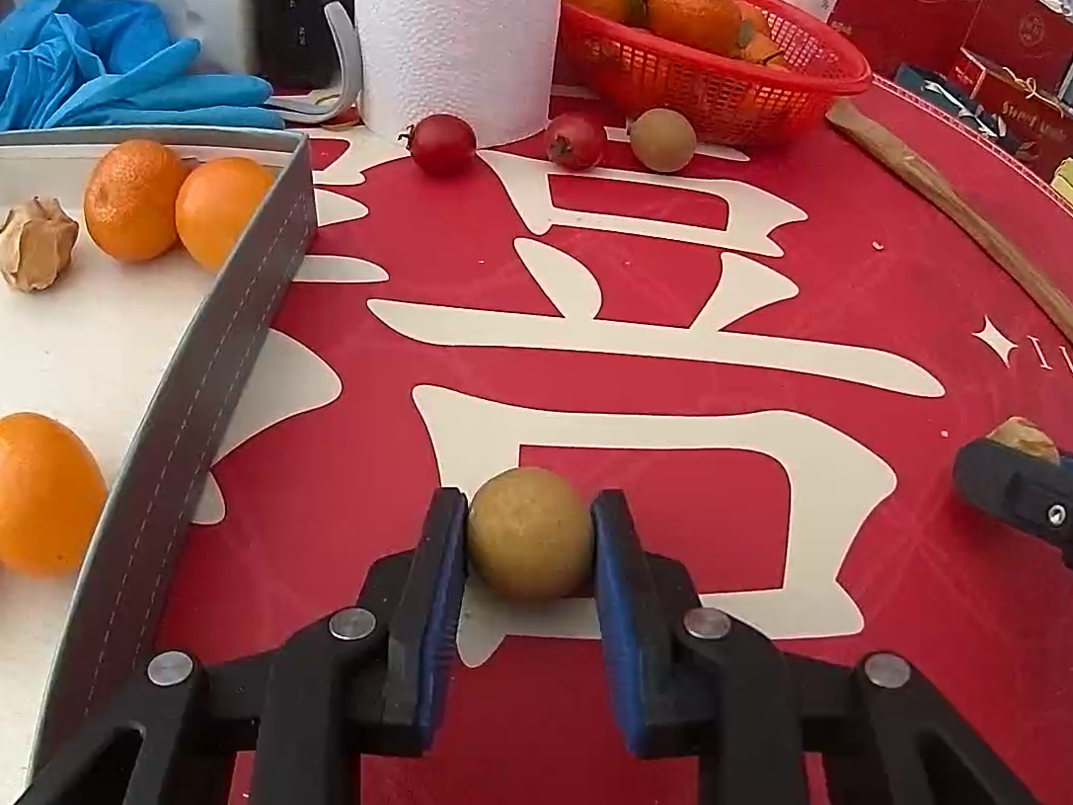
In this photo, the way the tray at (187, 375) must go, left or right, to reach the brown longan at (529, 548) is right.
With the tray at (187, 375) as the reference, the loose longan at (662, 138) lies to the right in the picture.
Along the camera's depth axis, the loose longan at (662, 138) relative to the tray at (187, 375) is farther.
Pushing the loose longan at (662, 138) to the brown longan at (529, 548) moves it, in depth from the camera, closer
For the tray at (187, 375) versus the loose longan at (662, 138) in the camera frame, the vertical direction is down.
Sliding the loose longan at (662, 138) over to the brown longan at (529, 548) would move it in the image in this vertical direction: down.
